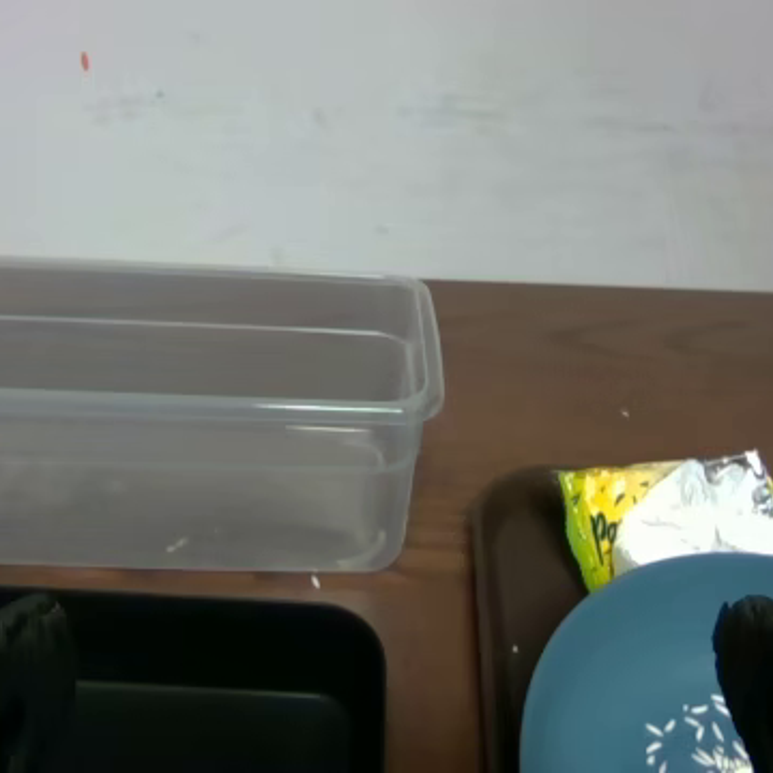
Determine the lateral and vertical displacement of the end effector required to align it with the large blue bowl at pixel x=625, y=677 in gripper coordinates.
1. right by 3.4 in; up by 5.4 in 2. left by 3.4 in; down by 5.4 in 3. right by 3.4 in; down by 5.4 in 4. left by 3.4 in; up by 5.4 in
3.
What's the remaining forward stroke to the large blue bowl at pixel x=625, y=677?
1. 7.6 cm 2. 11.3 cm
2.
